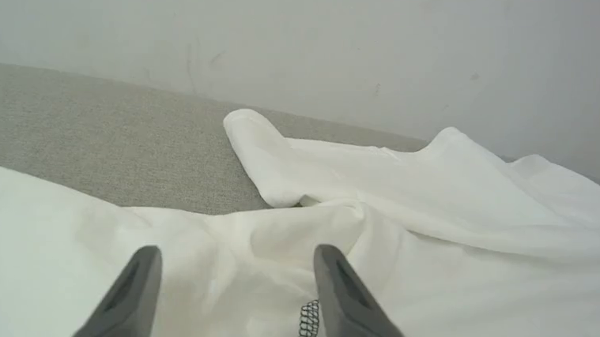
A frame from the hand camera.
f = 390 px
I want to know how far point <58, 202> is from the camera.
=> About 19.0 centimetres from the camera.
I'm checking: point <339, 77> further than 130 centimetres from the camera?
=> No
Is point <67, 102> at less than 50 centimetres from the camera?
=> Yes
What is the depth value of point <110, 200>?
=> Its depth is about 22.9 centimetres.
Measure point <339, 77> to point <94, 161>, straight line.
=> Around 38.9 centimetres, point to point.
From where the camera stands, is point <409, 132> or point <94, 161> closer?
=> Point <94, 161> is closest.
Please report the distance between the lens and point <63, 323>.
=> Around 15.3 centimetres.
